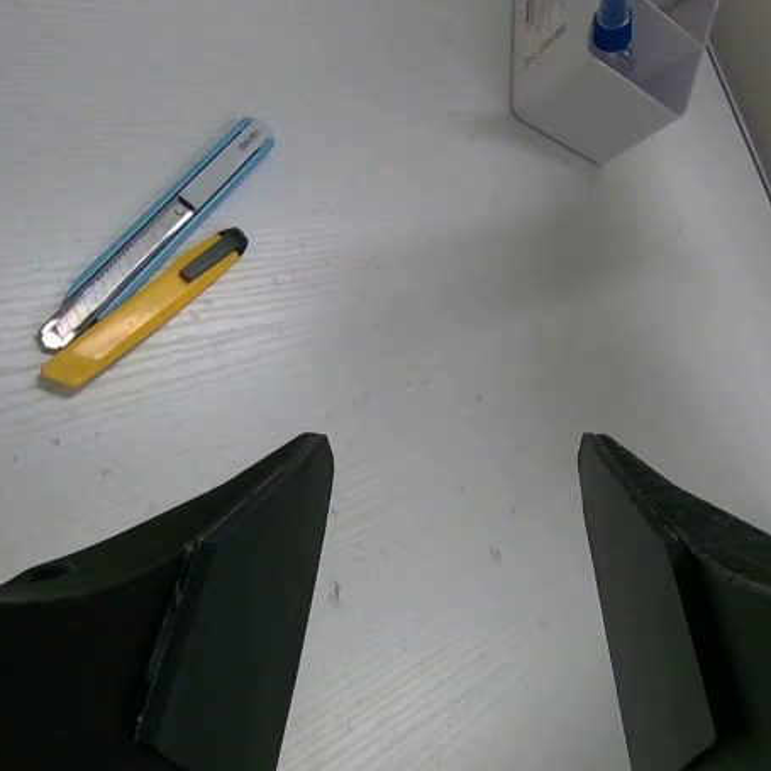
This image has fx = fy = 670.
What is the Euclidean distance between the white container near (x=585, y=95) and the short yellow stick near (x=144, y=309) (millimetres)? No need to be exact. Number only.
=> 299
what is distance of the silver-blue pen to the camera
In millimetres, please. No need to be exact. Number only.
=> 279
How wide does the short yellow stick measure (millimetres)? No need to be exact. Number only.
=> 16
What depth would a depth sensor at the camera report for the short yellow stick (millimetres)? No need to be exact. Number only.
=> 262
If you stretched a string from the silver-blue pen near (x=161, y=231) straight to the blue-capped bottle near (x=610, y=27), how long would it be (millimetres)? No need to be exact. Number only.
=> 275
